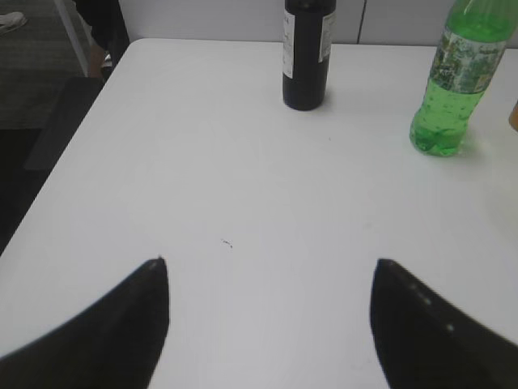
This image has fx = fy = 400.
In the eye-in-hand camera, the up/down gap between the gripper's aim and the wine bottle seen at (308, 18) is 9 cm up.
The forward offset of the wine bottle seen at (308, 18) from the gripper's fingertips along the tool axis is 37 cm.
With respect to the fingers, the wine bottle seen at (308, 18) is located on the right.
